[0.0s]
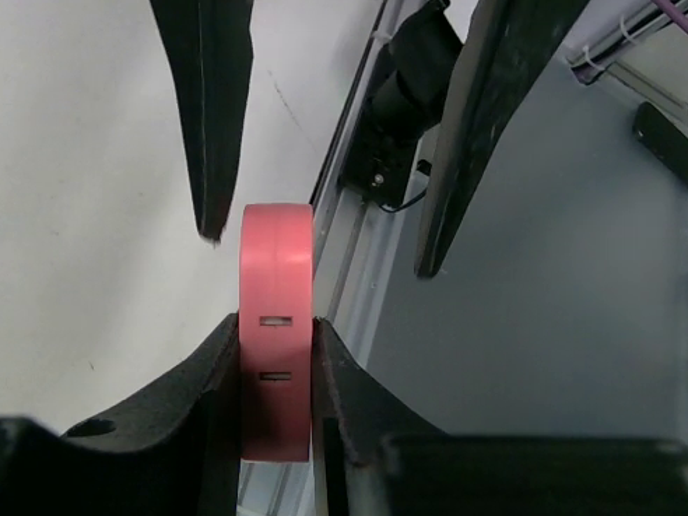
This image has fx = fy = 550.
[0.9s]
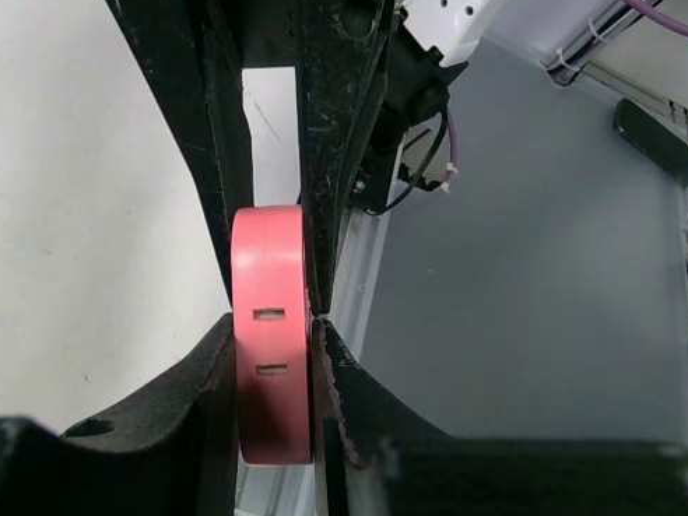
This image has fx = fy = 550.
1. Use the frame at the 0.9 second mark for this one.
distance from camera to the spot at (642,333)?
Estimated at 26.0 in.
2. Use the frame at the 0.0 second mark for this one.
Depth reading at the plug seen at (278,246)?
4.9 in from the camera.
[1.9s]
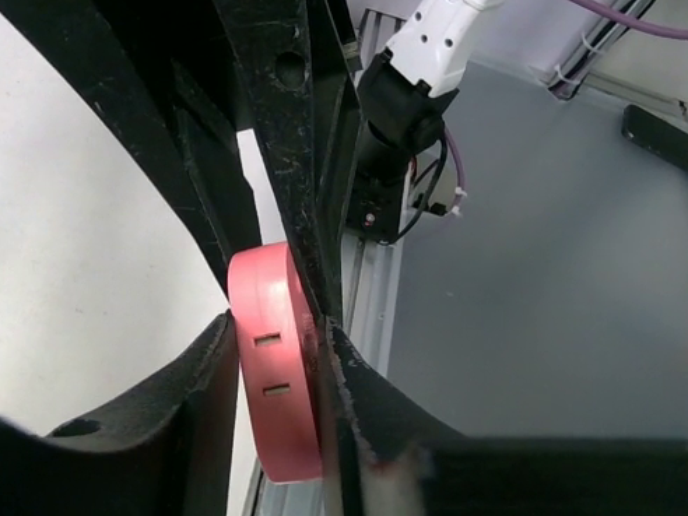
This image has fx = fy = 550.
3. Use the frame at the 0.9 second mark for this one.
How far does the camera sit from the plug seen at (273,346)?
It's roughly 5.0 in from the lens.
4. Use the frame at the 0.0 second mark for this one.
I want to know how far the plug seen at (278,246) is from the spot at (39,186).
14.5 in or so.
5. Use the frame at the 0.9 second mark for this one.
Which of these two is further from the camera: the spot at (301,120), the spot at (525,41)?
The spot at (525,41) lies farther out.
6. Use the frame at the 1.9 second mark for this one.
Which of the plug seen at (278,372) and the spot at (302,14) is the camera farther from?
The plug seen at (278,372) is further.
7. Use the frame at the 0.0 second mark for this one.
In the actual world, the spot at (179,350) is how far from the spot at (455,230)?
The distance is about 13.2 in.
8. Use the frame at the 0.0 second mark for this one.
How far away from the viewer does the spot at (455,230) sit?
Somewhere near 5.2 in.
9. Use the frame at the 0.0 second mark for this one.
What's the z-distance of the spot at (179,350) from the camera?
Approximately 16.5 in.
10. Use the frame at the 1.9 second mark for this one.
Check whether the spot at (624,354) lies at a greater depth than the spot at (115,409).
yep
